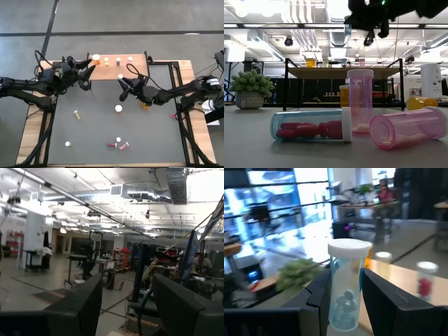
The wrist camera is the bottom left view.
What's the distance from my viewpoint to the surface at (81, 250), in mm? 4452 mm
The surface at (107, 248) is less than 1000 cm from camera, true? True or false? true
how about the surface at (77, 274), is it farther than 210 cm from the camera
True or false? true
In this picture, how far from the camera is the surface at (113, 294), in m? 4.075 m
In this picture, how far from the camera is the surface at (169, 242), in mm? 5657 mm
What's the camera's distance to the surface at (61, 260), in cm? 585.1 cm
